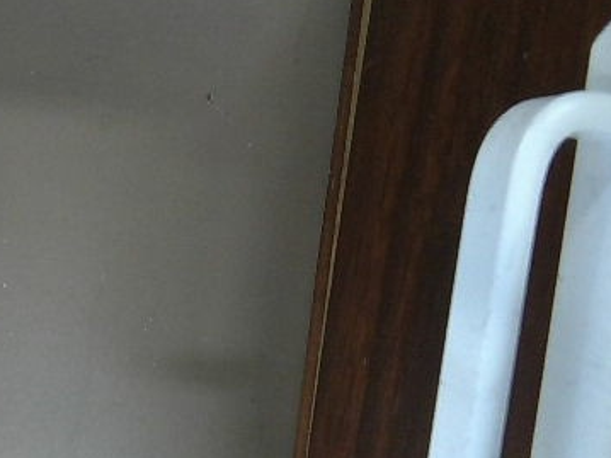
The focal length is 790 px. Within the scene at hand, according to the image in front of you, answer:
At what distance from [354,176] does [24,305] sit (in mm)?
127

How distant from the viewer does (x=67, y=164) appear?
10.70 inches

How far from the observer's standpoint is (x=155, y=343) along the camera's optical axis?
289 mm

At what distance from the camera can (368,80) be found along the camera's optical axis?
291mm

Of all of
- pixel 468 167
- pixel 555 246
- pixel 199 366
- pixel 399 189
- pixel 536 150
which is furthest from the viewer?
pixel 199 366

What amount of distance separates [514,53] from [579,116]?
0.230ft

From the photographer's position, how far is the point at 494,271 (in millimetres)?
148

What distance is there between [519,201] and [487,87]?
86mm

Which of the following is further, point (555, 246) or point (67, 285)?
point (67, 285)

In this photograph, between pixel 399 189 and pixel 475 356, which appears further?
pixel 399 189

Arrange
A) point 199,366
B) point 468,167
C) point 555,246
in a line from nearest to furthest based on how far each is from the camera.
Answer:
point 555,246 < point 468,167 < point 199,366

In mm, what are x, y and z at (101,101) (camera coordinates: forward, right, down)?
(275, -72, -45)

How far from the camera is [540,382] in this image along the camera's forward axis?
0.570 feet

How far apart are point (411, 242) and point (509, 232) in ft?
0.346

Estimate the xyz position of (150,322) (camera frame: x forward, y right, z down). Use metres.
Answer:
(0.287, -0.057, 0.035)

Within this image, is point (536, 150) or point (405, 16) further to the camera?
point (405, 16)

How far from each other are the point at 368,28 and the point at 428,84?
55mm

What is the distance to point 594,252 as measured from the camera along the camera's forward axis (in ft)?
0.532

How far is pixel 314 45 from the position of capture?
306 mm

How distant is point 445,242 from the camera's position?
0.771ft

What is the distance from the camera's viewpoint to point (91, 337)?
279mm

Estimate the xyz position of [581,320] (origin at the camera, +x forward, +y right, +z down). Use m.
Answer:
(0.162, 0.056, 0.019)

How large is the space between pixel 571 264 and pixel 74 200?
174 mm
